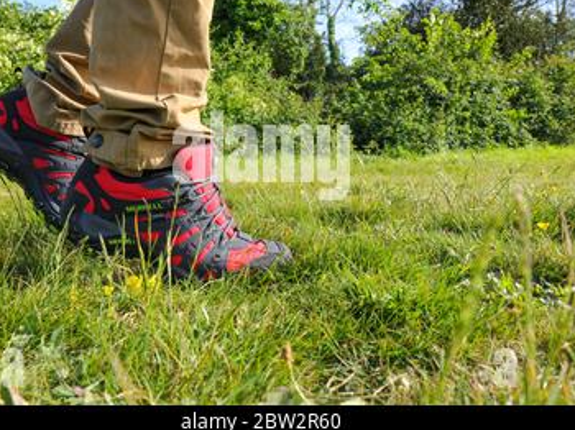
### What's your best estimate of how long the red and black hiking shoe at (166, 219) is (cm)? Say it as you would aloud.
Twenty-eight centimetres

